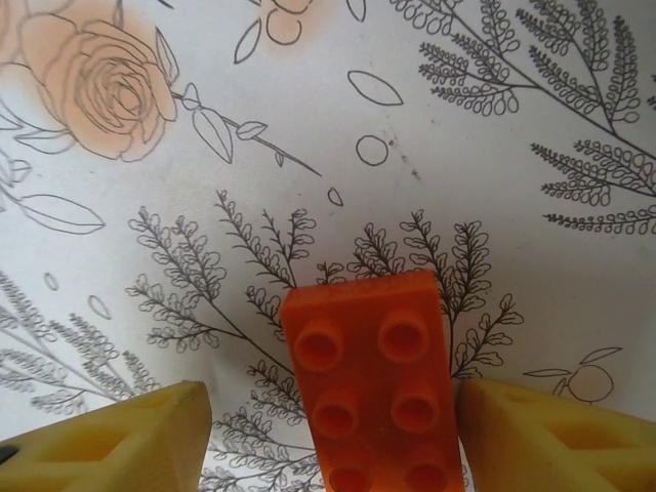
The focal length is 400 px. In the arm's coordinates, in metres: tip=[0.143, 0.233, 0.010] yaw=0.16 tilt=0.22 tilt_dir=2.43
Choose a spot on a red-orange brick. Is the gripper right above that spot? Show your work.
Red-orange brick: pixel (378, 411)
Spot straight below the gripper: (336, 398)
Error right in the picture ≈ 0.011 m
Error up in the picture ≈ 0.003 m
Picture right, in the arm's axes = (cos(yaw), sin(yaw)) = (cos(0.16), sin(0.16)) = (0.987, 0.159)
Picture up, in the arm's axes = (-sin(yaw), cos(yaw)) = (-0.159, 0.987)
Move = error right × picture right + error up × picture up = 0.011 × (0.987, 0.159) + 0.003 × (-0.159, 0.987) = (0.010, 0.005) m
Goal = tip + move = (0.143, 0.233) + (0.010, 0.005) = (0.153, 0.238) m
Distance to move = √(0.010² + 0.005²) = 0.011 m
Lined up (within 0.02 m)? 0.011 < 0.02, so yes
